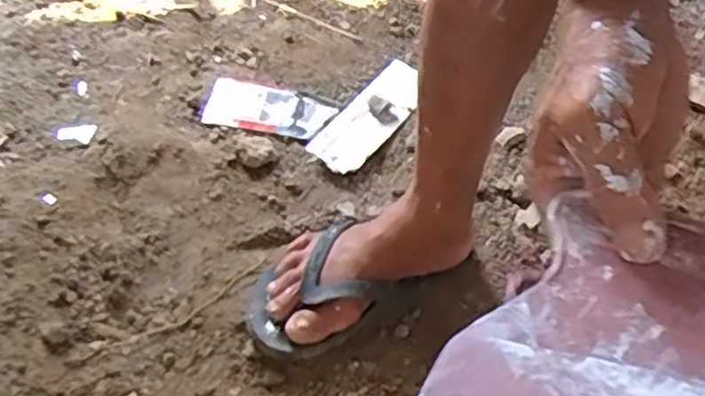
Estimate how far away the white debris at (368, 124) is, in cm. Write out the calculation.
Opposite edges: (416, 70), (323, 164)
True size ≈ 18.5 cm
Size in the image = sqrt((416 - 323)^2 + (164 - 70)^2) = 132 px
Focal length ≈ 700 px
Distance from the camera = focal length * true size / size in the image = 700 * 18.5 / 132 = 98.1 cm
